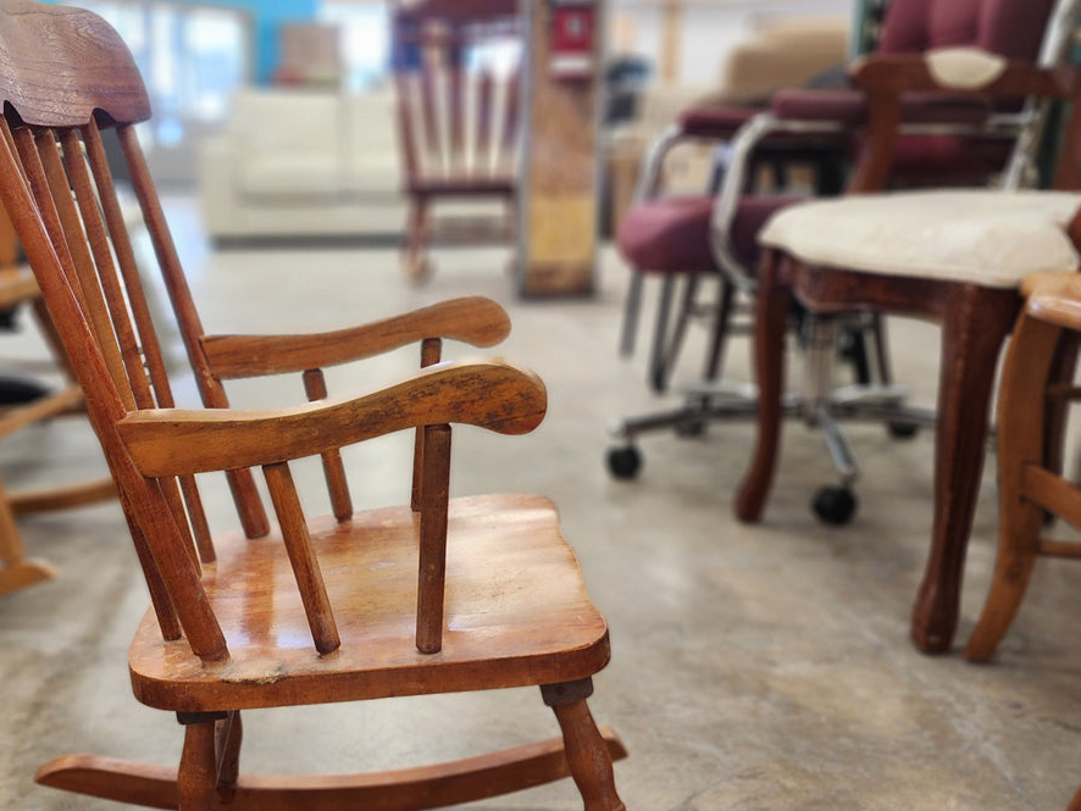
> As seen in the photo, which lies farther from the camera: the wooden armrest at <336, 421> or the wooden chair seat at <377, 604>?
the wooden chair seat
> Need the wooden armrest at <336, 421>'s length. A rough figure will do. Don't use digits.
twenty-six centimetres
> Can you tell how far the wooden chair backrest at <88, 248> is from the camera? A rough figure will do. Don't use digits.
one hundred six centimetres
